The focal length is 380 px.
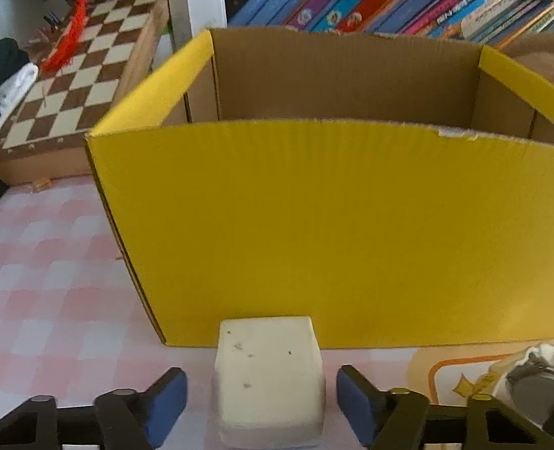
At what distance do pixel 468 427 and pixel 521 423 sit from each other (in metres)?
0.015

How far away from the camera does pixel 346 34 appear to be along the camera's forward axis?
272 millimetres

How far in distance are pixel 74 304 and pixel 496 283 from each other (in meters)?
0.231

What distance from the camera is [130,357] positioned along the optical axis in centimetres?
17.7

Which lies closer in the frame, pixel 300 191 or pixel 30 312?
pixel 300 191

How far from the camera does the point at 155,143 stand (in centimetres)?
11.1

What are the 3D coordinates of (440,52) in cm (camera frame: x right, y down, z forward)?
(13.6, -14.9, 27.2)

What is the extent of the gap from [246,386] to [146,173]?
8.8 centimetres

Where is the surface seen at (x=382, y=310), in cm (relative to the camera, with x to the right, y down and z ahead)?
(4.6, 3.6, 15.7)

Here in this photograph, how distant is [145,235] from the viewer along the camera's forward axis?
0.442ft

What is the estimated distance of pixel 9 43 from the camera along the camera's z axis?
0.390m

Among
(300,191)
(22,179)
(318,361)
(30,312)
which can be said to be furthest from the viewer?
(22,179)

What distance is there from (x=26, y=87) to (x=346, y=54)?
1.105ft

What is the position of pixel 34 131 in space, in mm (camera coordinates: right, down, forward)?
(-234, -101, 306)

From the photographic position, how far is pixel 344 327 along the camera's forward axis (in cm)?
16.6

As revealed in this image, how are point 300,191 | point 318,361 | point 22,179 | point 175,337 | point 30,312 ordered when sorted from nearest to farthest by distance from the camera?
point 300,191 < point 318,361 < point 175,337 < point 30,312 < point 22,179

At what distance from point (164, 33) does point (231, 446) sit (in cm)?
50.2

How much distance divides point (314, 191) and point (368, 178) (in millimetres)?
18

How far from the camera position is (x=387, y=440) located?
0.227ft

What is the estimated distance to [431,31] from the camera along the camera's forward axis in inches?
17.82

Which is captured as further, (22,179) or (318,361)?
(22,179)

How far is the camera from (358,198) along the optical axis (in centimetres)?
12.1

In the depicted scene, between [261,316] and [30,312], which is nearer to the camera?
[261,316]
